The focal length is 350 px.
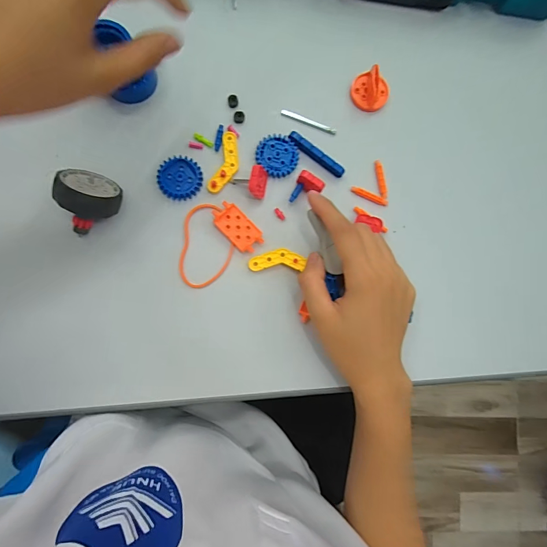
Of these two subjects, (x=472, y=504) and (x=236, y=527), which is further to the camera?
(x=472, y=504)

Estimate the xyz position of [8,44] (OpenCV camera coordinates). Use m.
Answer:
(-0.123, -0.106, 0.165)

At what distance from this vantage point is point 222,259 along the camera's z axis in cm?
31.8

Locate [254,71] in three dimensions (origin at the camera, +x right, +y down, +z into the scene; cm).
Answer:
(-1.8, -19.5, 34.2)

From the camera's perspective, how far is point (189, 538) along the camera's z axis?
19.3cm

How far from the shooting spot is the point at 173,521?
0.194 meters

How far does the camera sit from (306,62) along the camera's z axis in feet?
1.158

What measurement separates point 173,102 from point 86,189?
0.119 m

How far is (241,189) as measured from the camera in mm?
326

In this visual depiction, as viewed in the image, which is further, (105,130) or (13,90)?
(105,130)

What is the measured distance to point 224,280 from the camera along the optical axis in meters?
0.317

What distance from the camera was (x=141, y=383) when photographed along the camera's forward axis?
31.5cm

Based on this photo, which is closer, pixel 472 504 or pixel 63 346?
pixel 63 346

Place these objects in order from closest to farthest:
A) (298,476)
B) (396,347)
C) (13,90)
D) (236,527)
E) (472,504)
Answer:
(13,90), (236,527), (396,347), (298,476), (472,504)

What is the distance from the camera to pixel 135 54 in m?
0.209

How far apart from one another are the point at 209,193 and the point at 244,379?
0.562 feet

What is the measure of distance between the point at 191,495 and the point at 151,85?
33.5 centimetres

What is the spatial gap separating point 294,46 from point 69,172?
0.806 ft

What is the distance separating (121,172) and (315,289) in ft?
0.645

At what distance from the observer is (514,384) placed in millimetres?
995

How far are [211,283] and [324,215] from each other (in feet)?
0.378

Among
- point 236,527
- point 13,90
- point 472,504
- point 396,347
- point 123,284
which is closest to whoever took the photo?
point 13,90

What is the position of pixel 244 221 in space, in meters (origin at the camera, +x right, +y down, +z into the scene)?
(-0.026, -0.046, 0.318)
